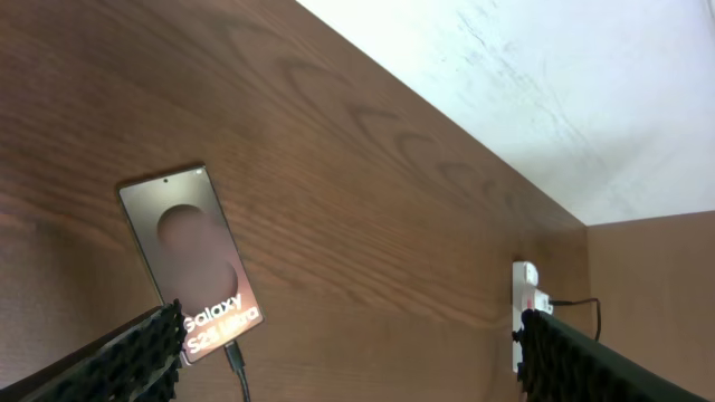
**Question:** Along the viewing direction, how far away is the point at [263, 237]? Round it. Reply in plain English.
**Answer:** The estimated depth of the point at [263, 237] from the camera is 38 centimetres.

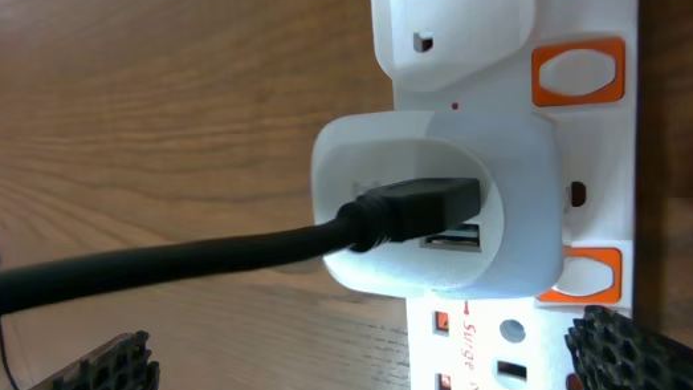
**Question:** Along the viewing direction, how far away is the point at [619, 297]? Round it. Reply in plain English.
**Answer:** The estimated depth of the point at [619, 297] from the camera is 12 centimetres.

